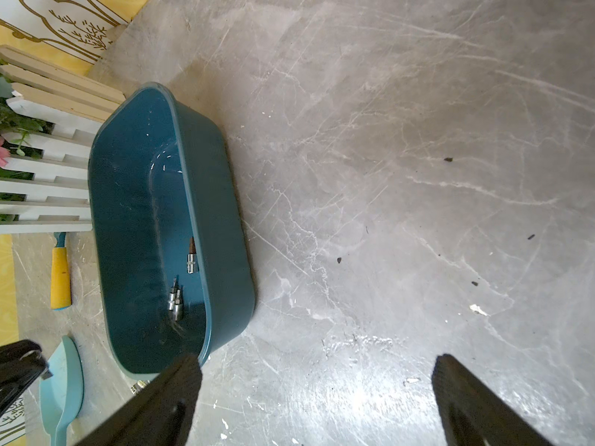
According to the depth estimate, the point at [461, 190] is 164 millimeters from the camera.
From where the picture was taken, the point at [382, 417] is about 191 millimeters away.
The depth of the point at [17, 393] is 183 millimeters.
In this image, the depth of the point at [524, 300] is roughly 146 millimeters.
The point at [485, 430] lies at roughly 65 millimeters from the camera.
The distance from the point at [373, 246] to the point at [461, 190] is 70 millimeters.
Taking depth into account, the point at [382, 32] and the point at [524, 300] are 203 millimeters apart.
